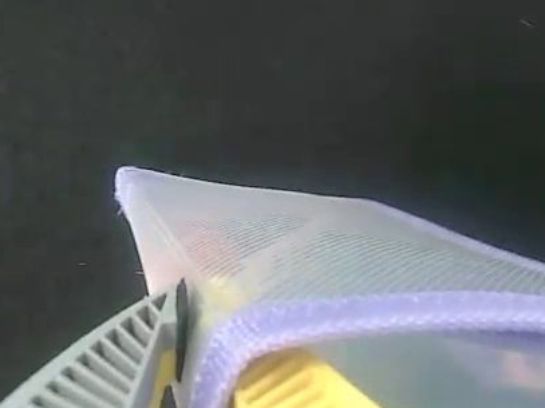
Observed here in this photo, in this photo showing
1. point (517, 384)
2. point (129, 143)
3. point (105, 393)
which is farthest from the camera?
point (129, 143)

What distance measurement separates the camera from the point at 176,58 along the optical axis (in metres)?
0.355

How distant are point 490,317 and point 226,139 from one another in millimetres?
245

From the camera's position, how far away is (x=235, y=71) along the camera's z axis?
35.4 centimetres

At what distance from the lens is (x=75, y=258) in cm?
32.6

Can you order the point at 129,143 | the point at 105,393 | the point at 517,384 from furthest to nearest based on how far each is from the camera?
the point at 129,143 → the point at 517,384 → the point at 105,393

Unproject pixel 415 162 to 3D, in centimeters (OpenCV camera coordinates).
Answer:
(8.1, -2.3, 34.4)

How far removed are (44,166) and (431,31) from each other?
238 millimetres

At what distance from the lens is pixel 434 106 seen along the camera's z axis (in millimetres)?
352

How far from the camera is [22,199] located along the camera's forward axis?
33.3 cm

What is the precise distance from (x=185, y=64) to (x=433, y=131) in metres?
0.148

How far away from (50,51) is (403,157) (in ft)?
0.704

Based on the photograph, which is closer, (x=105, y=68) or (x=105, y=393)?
(x=105, y=393)

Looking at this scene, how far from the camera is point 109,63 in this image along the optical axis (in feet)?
1.158

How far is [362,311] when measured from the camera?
0.361 ft

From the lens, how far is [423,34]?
363mm

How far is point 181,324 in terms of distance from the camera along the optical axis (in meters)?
0.122

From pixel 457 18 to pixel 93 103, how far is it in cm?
22.1

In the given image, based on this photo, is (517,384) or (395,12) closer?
(517,384)

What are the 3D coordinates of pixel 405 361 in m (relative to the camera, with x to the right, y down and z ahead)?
(0.034, 0.040, 0.154)

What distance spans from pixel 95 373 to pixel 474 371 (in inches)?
3.81

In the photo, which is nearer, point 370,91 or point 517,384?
point 517,384

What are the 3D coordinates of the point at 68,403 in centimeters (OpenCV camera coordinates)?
(-3.1, 3.0, 9.2)
